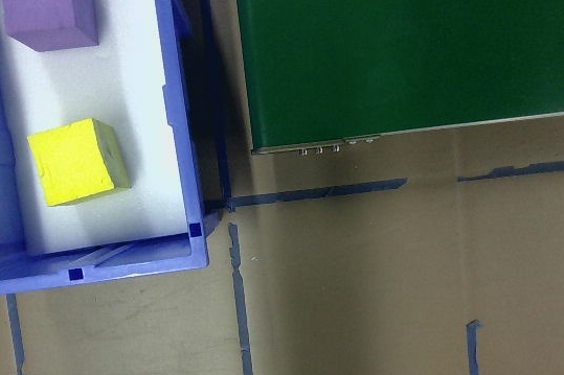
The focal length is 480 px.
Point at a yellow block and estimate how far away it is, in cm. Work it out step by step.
Position in the image: (76, 156)
Opposite edges: (38, 173), (119, 150)
Size in pixels = sqrt((119 - 38)**2 + (173 - 150)**2) = 84 px
True size ~ 7.3 cm
Depth = focal length * true size / size in pixels = 480 * 7.3 / 84 = 41.7 cm
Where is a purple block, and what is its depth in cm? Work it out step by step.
Position in the image: (48, 9)
Opposite edges: (5, 15), (94, 7)
Size in pixels = sqrt((94 - 5)**2 + (15 - 7)**2) = 89 px
True size ~ 7.8 cm
Depth = focal length * true size / size in pixels = 480 * 7.8 / 89 = 42.1 cm
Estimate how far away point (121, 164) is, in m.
0.450
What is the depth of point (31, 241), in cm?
46.2
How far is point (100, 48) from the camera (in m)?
0.450
